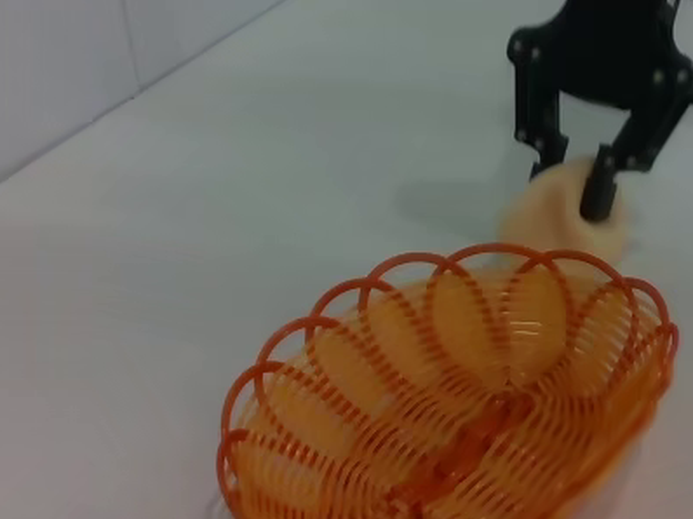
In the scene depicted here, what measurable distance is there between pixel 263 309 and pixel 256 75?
0.903 feet

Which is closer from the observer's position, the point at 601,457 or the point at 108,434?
the point at 601,457

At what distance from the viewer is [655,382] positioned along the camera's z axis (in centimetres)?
35.1

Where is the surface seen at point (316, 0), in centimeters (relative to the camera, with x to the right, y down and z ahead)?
(-2.4, -20.3, 82.7)

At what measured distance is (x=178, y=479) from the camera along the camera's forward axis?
1.259 ft

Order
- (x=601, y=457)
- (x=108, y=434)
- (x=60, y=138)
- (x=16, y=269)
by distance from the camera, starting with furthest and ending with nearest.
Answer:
(x=60, y=138) → (x=16, y=269) → (x=108, y=434) → (x=601, y=457)

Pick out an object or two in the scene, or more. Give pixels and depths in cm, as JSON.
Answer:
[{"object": "pastry", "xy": [540, 218], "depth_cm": 45.9}]

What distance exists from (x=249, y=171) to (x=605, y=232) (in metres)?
0.209

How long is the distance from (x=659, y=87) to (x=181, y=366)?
0.739 feet

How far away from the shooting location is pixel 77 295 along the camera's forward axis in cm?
49.0

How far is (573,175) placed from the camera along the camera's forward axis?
0.456 m

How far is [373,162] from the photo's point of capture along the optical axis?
57.9 cm

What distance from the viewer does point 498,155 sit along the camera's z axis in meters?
0.577

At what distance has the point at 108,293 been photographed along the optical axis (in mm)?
489

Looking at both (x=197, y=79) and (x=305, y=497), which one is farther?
(x=197, y=79)

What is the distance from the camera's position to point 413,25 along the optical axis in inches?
30.12

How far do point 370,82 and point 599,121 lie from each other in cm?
15.1

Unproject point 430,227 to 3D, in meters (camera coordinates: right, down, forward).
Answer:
(0.041, -0.016, 0.516)
